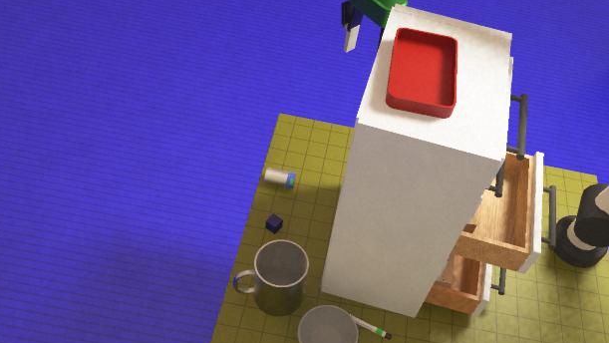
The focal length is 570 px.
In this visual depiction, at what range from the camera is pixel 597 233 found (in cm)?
103.6

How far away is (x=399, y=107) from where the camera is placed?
27.99 inches

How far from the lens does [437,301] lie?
101.0 centimetres

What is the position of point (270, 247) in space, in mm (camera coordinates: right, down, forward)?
(-58, 131, 978)

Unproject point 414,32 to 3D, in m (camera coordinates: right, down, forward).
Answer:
(0.152, -0.193, 0.791)

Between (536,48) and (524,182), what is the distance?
1980 mm

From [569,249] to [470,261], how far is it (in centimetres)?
20.6

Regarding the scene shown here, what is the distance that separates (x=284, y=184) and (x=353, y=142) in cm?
44.7

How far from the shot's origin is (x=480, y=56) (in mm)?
797

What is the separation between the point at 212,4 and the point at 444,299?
6.728 ft

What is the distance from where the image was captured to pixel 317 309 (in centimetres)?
98.3

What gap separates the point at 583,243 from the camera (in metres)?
1.089

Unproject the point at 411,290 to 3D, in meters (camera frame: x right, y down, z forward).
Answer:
(0.181, 0.202, 0.952)

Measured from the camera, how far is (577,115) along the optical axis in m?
2.411

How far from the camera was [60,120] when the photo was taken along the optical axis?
215.2 cm

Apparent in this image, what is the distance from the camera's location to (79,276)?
1763 millimetres

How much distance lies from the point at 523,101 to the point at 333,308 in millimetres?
467
